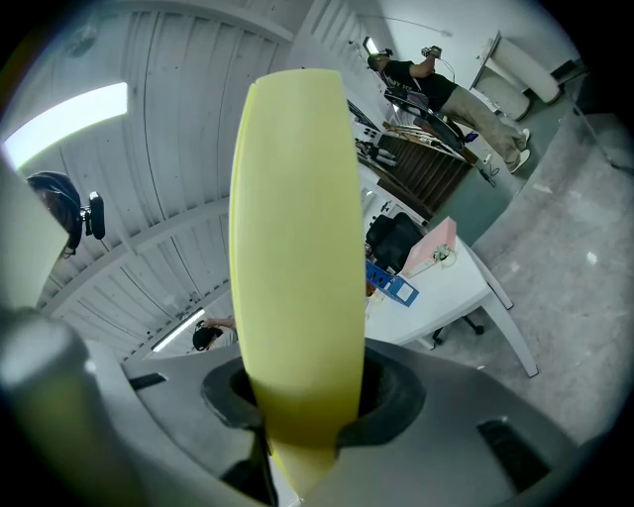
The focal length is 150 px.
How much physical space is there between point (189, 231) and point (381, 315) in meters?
2.225

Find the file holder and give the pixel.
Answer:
(388, 280)

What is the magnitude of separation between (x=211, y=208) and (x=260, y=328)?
2.002 meters

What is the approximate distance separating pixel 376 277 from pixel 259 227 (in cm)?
83.2

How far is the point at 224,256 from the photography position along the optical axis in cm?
242.0

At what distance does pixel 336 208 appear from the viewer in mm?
56

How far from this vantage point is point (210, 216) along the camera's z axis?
1.514 m

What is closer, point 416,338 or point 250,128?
point 250,128

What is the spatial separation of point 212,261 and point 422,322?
2.786m

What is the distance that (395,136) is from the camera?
3.538 m

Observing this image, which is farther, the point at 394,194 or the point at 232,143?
the point at 394,194

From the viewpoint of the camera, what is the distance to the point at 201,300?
2484 mm

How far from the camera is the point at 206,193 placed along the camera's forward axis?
1.450m

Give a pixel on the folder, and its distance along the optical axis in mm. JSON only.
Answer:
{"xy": [296, 249], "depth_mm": 54}

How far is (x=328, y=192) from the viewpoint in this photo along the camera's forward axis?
0.184 ft

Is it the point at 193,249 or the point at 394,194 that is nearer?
the point at 193,249

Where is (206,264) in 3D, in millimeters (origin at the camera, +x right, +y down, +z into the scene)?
(-1819, 139, 2141)

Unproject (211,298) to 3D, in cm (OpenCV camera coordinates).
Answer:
(-212.7, 85.2, 260.0)

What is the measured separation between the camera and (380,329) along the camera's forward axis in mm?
666
